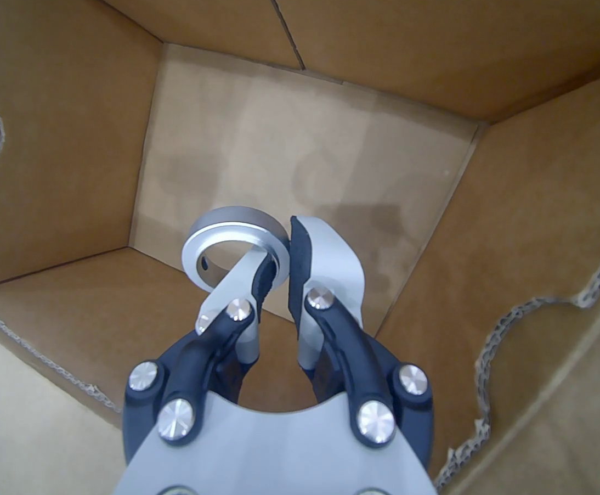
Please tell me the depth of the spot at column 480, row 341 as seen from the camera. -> From the viewpoint of this photo, the spot at column 480, row 341 is 11.4 cm away.
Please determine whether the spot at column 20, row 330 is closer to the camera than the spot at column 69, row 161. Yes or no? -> yes
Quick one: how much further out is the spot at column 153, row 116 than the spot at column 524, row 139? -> In this image, the spot at column 153, row 116 is behind the spot at column 524, row 139 by roughly 11.5 cm.
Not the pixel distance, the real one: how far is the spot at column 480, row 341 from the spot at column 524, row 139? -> Between the spot at column 480, row 341 and the spot at column 524, row 139, the distance is 10.7 cm.
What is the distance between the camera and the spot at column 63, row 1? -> The spot at column 63, row 1 lies at roughly 14.2 cm from the camera.
